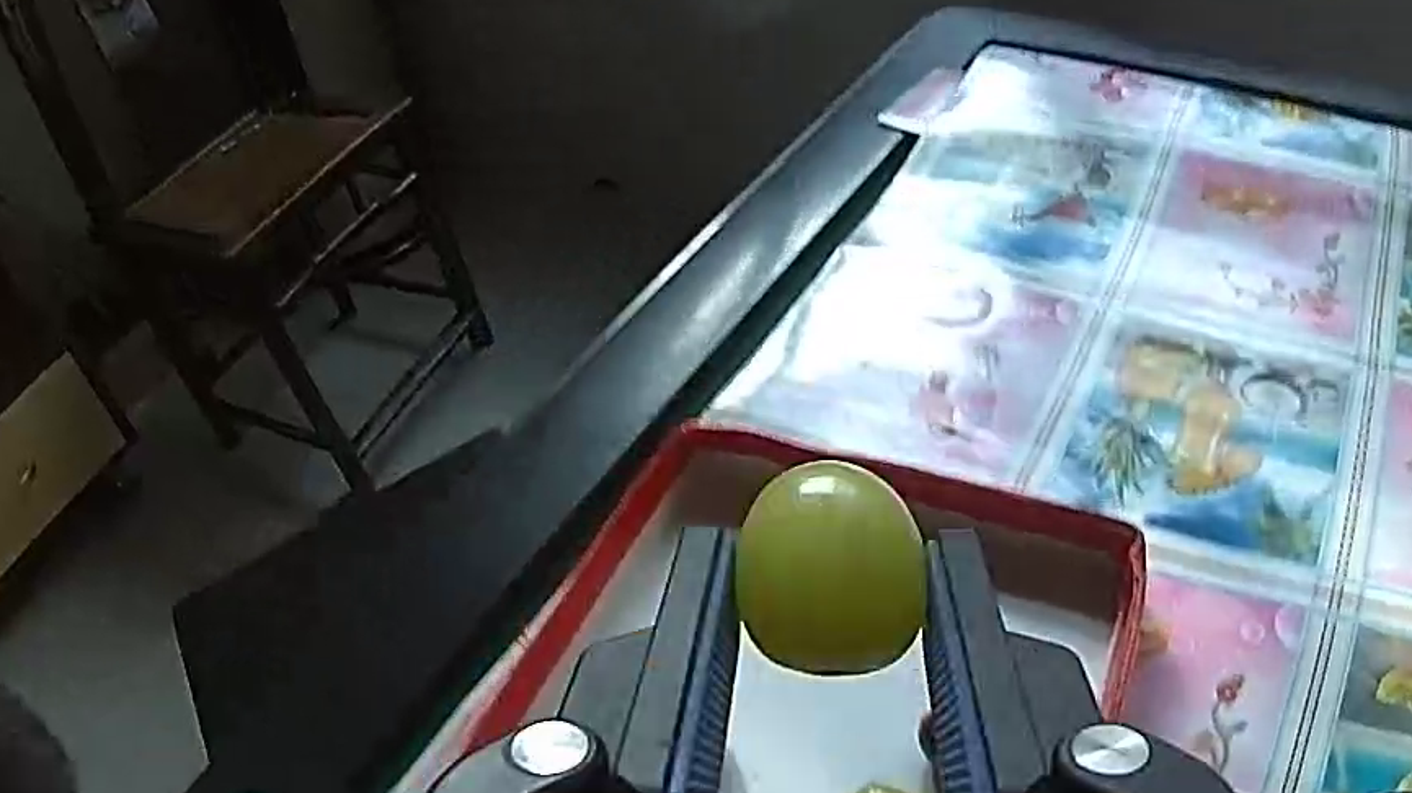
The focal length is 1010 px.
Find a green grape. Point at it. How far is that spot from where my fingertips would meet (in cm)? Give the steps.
Where the fingertips would meet: pixel (828, 561), depth ≈ 13.1 cm
Green grape: pixel (826, 562), depth ≈ 10.9 cm
Forward = object depth - fingertip depth = 10.9 - 13.1 = -2.2 cm
Right of the fingertips ≈ 0.0 cm
Down from the fingertips ≈ -0.6 cm
Total distance = √(forward² + right² + down²) = √((-2.2)² + 0.0² + (-0.6)²) = 2.3 cm
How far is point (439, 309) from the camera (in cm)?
181.0
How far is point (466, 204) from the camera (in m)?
2.108
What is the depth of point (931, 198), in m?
0.599
